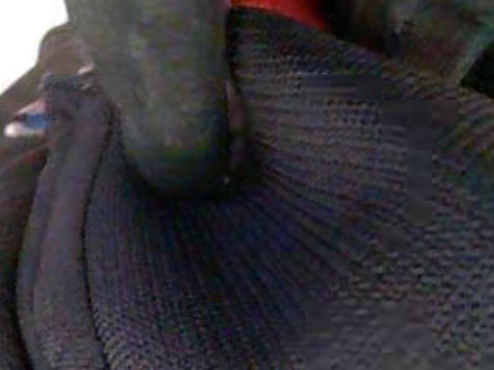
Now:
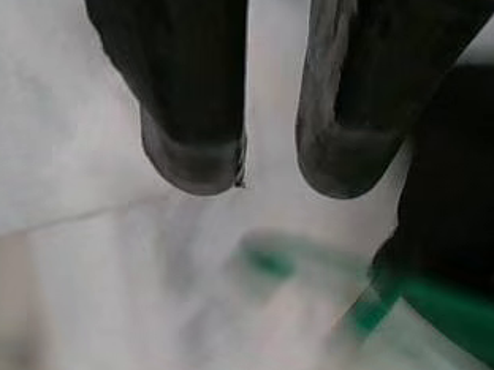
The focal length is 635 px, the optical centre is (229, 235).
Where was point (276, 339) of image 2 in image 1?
hidden
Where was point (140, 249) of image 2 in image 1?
hidden
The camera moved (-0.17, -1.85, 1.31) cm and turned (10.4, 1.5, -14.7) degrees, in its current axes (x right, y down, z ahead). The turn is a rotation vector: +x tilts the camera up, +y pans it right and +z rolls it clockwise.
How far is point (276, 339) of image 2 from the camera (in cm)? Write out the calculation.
Match in image 1: hidden, so can't triangulate
Depth by eye ≈ 76.7 cm
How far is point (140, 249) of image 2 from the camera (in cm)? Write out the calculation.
Match in image 1: hidden, so can't triangulate
Depth by eye ≈ 73.3 cm
